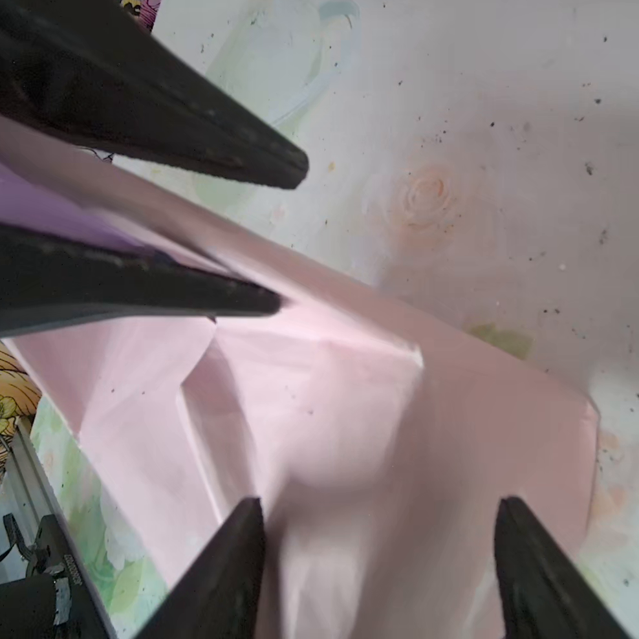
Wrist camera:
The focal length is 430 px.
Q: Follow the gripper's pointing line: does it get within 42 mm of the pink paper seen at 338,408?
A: Yep
